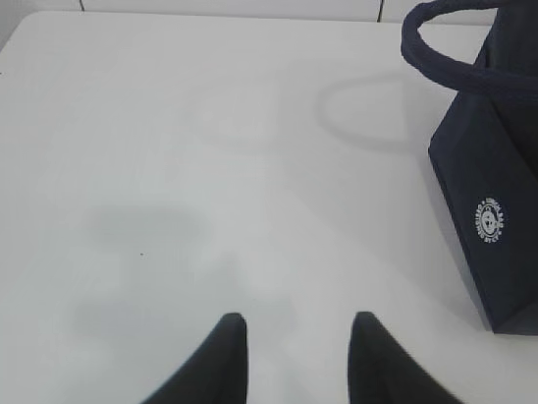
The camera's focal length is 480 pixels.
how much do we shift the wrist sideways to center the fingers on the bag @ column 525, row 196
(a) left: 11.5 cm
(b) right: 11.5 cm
(b) right: 11.5 cm
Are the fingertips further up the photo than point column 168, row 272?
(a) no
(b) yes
(a) no
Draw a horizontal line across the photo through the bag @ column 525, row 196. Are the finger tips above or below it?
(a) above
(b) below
(b) below
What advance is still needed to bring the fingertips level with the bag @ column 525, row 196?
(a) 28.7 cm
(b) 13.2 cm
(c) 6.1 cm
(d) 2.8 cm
(b) 13.2 cm
